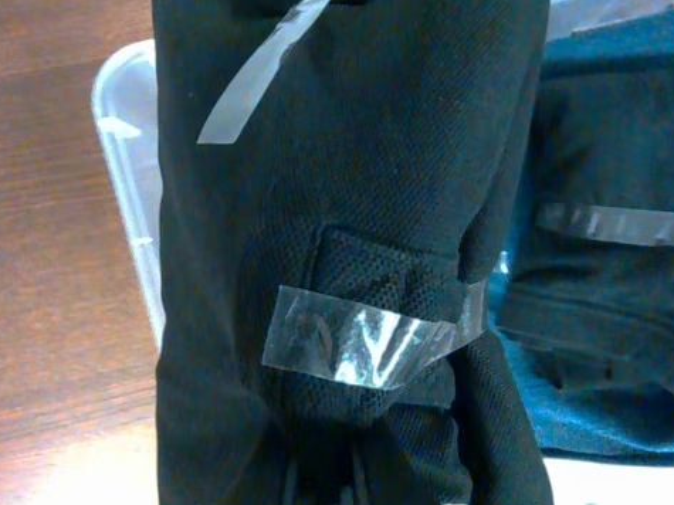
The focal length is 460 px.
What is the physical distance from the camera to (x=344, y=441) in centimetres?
7.3

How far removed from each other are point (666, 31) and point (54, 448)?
47.0 centimetres

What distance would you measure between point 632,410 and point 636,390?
1.1 centimetres

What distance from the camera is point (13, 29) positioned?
34.4 cm

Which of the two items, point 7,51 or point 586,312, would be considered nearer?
point 586,312

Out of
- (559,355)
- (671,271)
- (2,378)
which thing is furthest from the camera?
(2,378)

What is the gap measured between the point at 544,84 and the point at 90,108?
1.030 ft

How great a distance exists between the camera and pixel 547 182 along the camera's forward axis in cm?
22.9

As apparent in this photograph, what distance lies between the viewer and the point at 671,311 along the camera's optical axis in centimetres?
20.9

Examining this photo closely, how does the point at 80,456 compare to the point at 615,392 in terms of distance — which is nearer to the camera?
the point at 615,392

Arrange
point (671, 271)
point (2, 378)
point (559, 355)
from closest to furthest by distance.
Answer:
point (671, 271), point (559, 355), point (2, 378)

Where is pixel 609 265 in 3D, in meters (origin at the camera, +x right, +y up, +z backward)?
(0.127, -0.006, -0.215)

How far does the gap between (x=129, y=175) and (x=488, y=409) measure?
189 millimetres

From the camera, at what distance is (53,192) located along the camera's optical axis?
345mm

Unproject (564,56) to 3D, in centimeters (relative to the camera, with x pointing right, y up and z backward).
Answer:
(11.4, 9.9, -23.1)

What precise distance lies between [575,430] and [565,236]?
0.11 meters

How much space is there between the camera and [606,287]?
216 millimetres

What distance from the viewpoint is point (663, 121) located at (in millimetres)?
210

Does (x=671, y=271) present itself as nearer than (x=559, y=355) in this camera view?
Yes

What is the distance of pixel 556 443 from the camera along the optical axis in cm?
25.4

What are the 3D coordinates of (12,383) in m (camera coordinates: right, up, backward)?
(-0.247, -0.100, -0.343)

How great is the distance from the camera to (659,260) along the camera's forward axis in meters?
0.21

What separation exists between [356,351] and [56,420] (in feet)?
1.19
